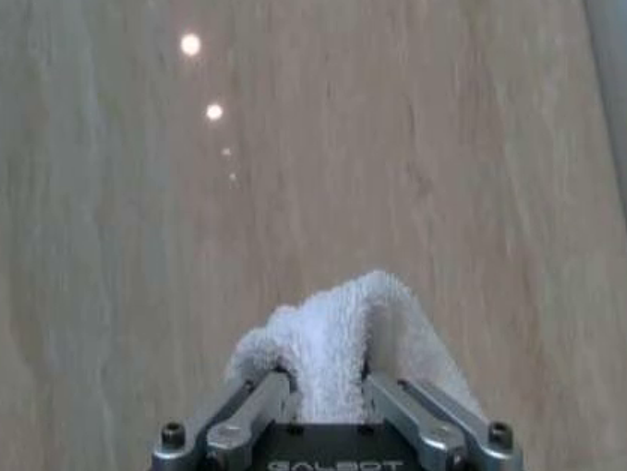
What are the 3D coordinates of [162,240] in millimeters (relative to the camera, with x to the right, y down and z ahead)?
(-106, 3, 339)

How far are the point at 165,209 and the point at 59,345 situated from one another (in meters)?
0.100

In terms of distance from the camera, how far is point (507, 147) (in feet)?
1.193

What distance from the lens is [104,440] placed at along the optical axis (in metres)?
0.322

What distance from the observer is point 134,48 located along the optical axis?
1.131 ft

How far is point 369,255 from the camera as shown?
1.116ft

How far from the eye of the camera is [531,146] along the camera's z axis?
365 millimetres

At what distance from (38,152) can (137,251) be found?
0.089m

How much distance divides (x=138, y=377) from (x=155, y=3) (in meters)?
0.200

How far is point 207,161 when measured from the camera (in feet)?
1.129

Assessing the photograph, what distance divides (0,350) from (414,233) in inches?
11.52

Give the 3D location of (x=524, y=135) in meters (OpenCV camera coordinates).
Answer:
(0.156, -0.056, 0.366)

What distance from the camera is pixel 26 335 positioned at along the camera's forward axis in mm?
328

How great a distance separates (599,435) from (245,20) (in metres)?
0.331

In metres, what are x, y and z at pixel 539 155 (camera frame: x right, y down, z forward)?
(0.166, -0.045, 0.365)

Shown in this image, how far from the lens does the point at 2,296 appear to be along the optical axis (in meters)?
0.328

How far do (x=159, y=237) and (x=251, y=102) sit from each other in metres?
0.097

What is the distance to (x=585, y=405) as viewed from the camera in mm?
346
